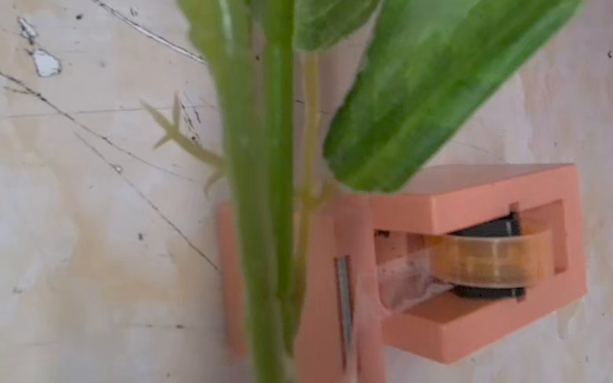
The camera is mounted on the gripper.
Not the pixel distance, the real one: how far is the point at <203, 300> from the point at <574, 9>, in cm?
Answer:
around 13.1 centimeters
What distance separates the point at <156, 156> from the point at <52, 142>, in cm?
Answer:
around 3.0 centimeters
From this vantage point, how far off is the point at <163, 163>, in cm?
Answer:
around 15.8 centimeters
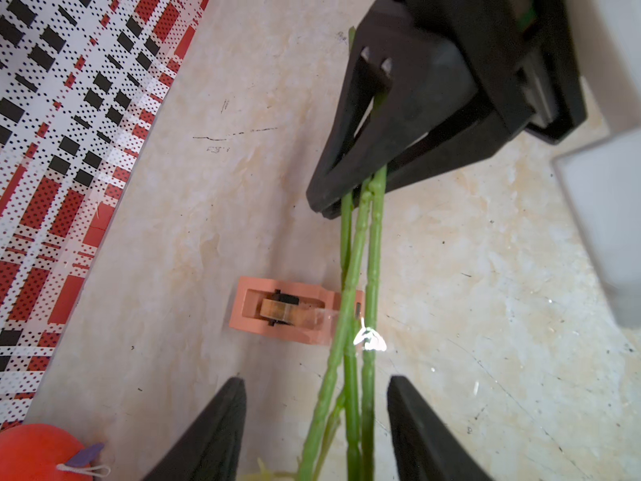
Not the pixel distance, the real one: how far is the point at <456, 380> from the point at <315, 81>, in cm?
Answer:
around 35.9 centimeters
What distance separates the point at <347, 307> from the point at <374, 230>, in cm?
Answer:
around 2.9 centimeters
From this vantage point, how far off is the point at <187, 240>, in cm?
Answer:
around 34.8 centimeters
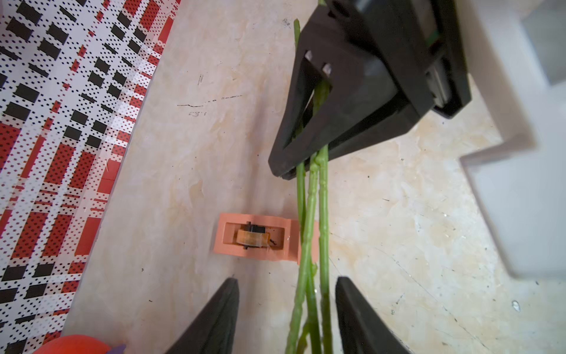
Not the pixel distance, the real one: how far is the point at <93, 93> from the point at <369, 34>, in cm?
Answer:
around 52.5 centimeters
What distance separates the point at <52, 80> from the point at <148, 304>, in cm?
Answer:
around 38.1 centimeters
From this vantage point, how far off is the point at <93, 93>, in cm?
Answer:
around 38.7 centimeters
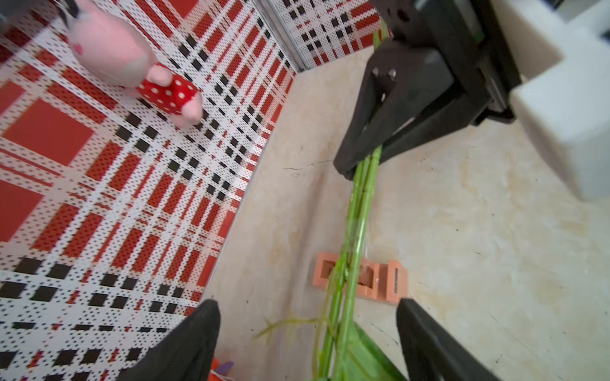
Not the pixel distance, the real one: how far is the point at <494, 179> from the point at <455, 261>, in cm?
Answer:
around 11.9 centimeters
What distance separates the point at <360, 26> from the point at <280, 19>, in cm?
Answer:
around 24.5 centimeters
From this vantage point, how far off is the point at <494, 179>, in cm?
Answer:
around 29.1 centimeters
